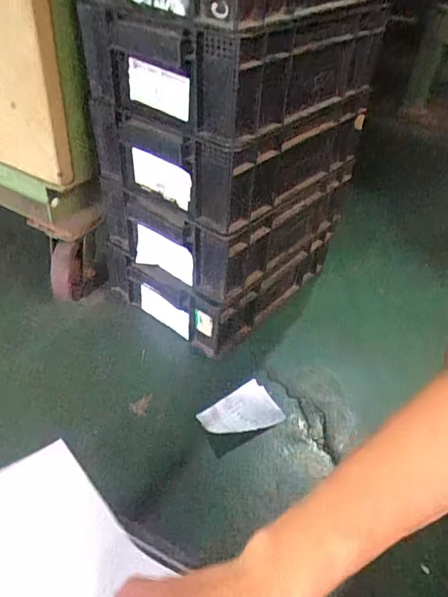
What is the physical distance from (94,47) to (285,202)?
11.87 inches

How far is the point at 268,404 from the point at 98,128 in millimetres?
436

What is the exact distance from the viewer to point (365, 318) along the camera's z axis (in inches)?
36.50

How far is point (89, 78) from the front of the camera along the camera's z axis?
0.59 m

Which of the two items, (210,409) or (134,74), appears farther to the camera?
(210,409)

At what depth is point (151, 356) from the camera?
2.452 feet

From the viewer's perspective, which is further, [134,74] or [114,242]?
[114,242]

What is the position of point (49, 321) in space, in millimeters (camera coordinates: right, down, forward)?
(-275, 36, 754)

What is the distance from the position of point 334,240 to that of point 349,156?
0.17 metres

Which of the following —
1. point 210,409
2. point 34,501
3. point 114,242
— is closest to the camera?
point 34,501

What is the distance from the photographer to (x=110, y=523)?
0.38m

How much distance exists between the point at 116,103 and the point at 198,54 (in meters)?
0.16

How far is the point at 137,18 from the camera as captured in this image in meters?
0.50

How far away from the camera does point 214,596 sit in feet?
0.92

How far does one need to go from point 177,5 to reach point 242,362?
46.2 cm

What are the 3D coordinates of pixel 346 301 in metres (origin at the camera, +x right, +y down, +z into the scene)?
(0.238, 0.005, 0.923)

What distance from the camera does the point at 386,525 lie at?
293 mm

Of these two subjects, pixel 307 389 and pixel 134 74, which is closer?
pixel 134 74

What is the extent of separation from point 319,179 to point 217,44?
0.31 meters

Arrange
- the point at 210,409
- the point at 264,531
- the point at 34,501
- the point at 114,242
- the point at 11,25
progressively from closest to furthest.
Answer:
the point at 264,531 < the point at 34,501 < the point at 11,25 < the point at 210,409 < the point at 114,242

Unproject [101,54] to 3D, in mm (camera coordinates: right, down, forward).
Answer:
(-142, -284, 556)

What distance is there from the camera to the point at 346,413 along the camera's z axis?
69.4 cm

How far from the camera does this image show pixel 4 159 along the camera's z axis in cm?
68.3
